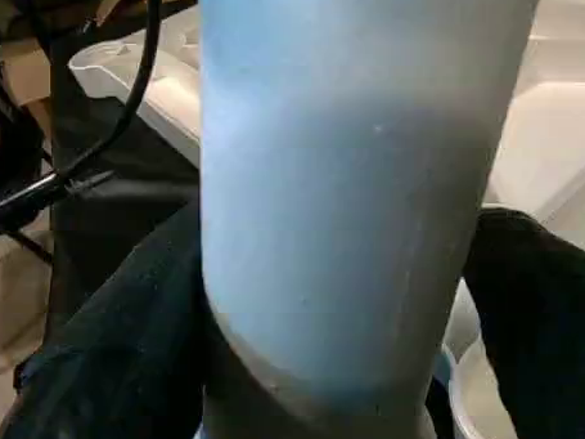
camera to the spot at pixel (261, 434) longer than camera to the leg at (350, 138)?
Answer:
Yes
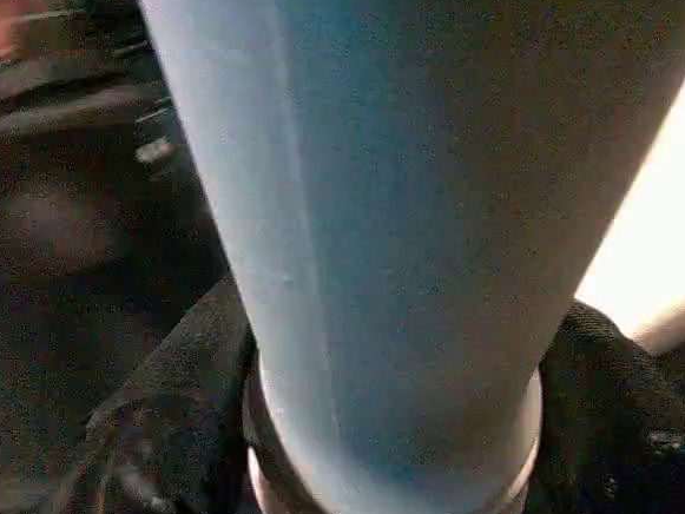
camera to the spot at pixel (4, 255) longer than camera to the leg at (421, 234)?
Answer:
Yes
